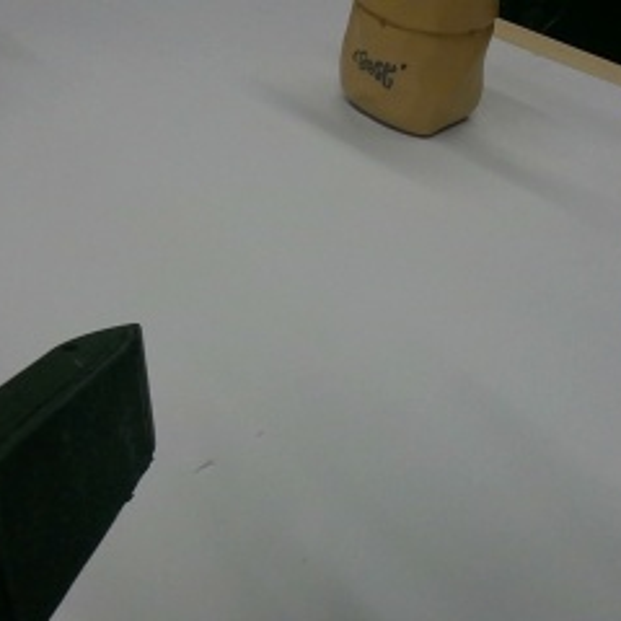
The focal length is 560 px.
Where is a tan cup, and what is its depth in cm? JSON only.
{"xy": [417, 63], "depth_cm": 29.0}
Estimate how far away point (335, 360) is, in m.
0.201
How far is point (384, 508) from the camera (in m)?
0.164
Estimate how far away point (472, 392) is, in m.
0.196
